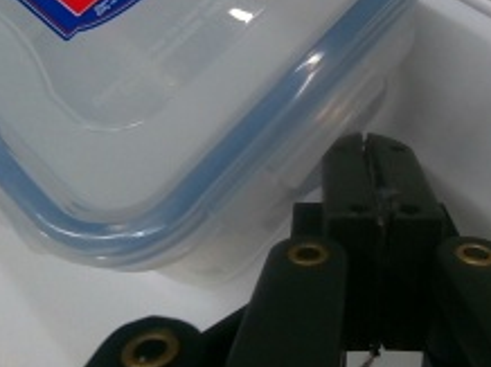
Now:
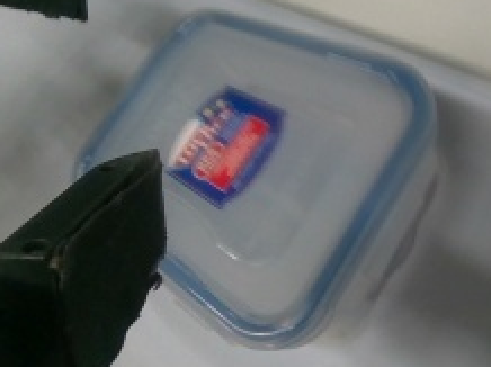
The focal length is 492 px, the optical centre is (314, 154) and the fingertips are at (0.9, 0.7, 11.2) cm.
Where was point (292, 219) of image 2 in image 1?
[177, 72]
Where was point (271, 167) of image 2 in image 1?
out of view
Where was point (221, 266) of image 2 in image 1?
[45, 125]
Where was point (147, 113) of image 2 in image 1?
out of view
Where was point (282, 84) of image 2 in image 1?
out of view
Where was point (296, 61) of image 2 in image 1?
out of view
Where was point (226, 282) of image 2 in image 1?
[46, 150]
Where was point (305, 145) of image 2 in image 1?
out of view
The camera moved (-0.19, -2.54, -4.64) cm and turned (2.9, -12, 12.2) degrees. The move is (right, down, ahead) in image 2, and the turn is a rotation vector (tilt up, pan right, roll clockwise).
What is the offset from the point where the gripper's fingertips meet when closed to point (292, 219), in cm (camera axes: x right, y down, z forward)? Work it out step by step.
In image 1: (177, 72)
Lens distortion: small
Corrected for the turn = (177, 72) rotated by (-2.9, 12, -12.2) degrees = (272, 119)
Shift in y = 119 − 219 = -100 px
Pixels from centre = 119 − 154 = -35 px
Depth = (focal length × move down − pixels from centre × move ahead) ÷ shift = (492 × (-2.54) − (-35) × (-4.64)) ÷ (-100) = (-1249.68 − 162.4) ÷ (-100) = -1412.08 ÷ (-100) = 14.1 cm
Right of the camera = (x − centre x) × depth ÷ focal length = (292 − 314) × 14.1 ÷ 492 = -0.6 cm
Down from the camera = (y − centre y) × depth ÷ focal length = (219 − 154) × 14.1 ÷ 492 = 1.9 cm
From the fingertips = (right, down, depth) − fingertips = (-0.6, 1.9, 14.1) − (0.9, 0.7, 11.2) = (-1.5, 1.2, 2.9) cm
If I closed now, would that point be between the fingertips? no
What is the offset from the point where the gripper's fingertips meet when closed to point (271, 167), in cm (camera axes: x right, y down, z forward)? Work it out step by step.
In image 1: out of view, so can't triangulate
Depth ≈ 14.8 cm
Right of the camera = (x − centre x) × depth ÷ focal length = (271 − 314) × 14.8 ÷ 492 = -1.3 cm
Down from the camera = (y − centre y) × depth ÷ focal length = (167 − 154) × 14.8 ÷ 492 = 0.4 cm
From the fingertips = (right, down, depth) − fingertips = (-1.3, 0.4, 14.8) − (0.9, 0.7, 11.2) = (-2.2, -0.3, 3.6) cm
If I closed now, would that point be between the fingertips? no
